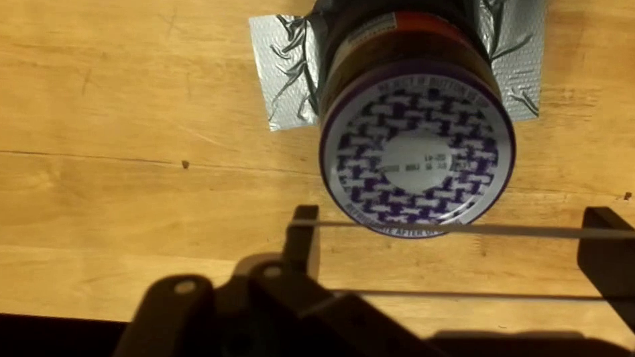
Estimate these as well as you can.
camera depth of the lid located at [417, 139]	15.6 cm
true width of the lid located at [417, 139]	6.2 cm
